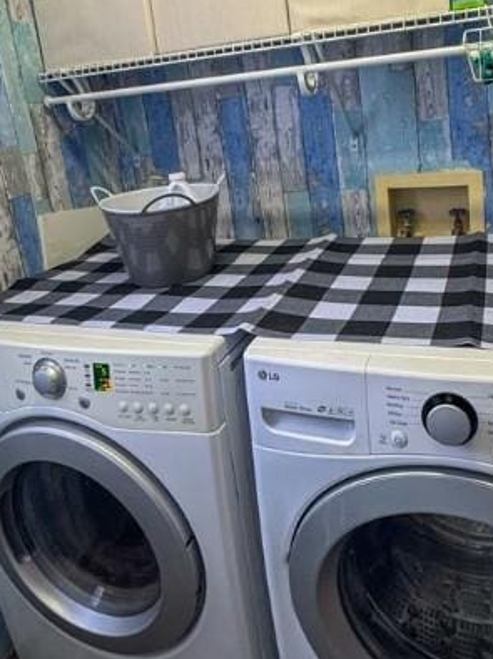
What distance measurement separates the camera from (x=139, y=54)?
53.8 inches

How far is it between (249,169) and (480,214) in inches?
25.4

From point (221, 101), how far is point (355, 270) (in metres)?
0.65

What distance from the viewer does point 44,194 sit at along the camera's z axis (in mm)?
1602

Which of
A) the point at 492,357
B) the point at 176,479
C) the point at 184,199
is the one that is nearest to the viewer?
the point at 492,357

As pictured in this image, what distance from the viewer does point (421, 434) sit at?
885mm

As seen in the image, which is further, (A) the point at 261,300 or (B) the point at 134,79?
(B) the point at 134,79

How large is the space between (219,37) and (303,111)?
1.06ft

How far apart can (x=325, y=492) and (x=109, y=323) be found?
1.76 ft

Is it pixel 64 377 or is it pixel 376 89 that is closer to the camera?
pixel 64 377

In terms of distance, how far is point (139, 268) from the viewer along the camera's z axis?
1335mm

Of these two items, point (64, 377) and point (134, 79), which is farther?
point (134, 79)

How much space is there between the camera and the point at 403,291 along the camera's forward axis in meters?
1.15

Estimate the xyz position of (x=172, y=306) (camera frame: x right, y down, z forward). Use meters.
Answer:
(-0.16, -0.06, 1.25)

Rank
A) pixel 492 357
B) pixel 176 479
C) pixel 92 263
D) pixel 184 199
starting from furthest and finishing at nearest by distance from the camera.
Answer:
pixel 92 263
pixel 184 199
pixel 176 479
pixel 492 357

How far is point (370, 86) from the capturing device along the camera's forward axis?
1.38 metres

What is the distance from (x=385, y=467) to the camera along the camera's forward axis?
94 cm

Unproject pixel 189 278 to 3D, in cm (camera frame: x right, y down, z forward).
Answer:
(-13, -13, 137)

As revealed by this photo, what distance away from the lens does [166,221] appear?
1.26 m

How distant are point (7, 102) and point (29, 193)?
246mm

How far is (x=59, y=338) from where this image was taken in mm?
1163

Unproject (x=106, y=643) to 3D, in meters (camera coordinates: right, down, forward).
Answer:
(-0.29, 0.63, 1.37)

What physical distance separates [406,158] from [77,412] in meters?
0.98
